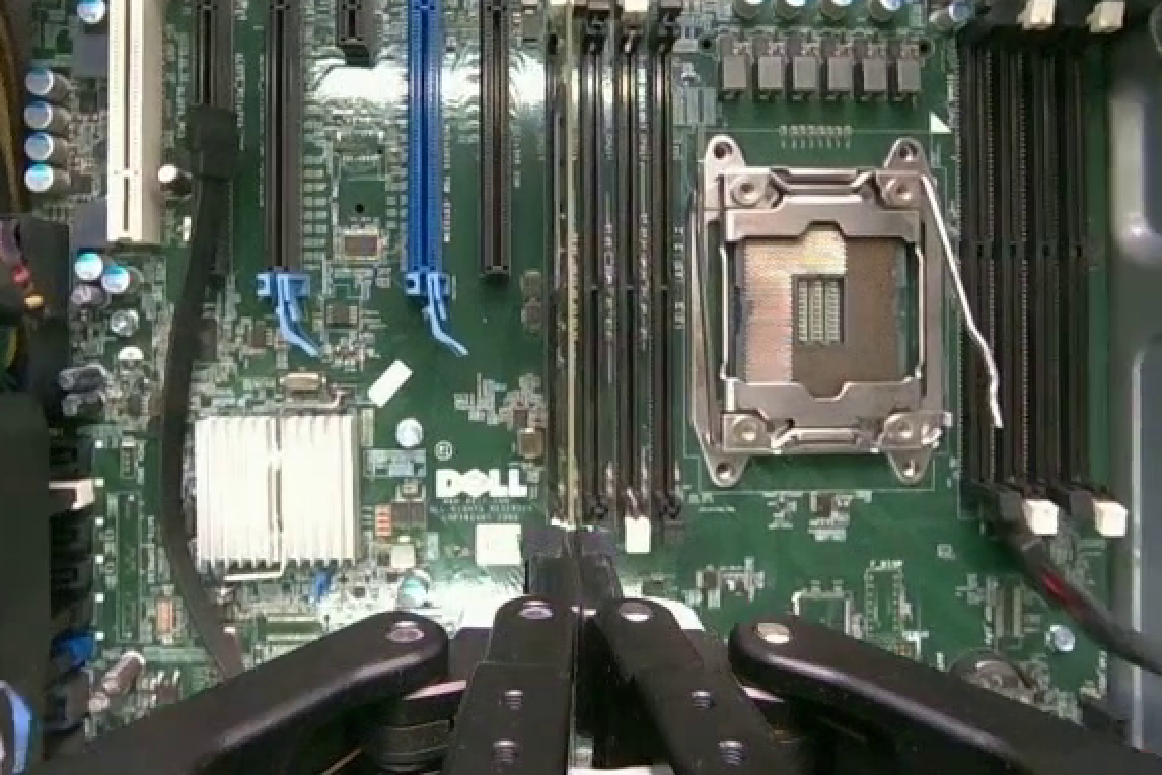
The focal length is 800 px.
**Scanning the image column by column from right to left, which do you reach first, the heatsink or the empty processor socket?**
the empty processor socket

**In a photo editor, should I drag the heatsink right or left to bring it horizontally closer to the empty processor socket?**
right

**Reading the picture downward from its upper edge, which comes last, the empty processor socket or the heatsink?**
the heatsink

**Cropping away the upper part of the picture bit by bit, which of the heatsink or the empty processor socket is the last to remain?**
the heatsink

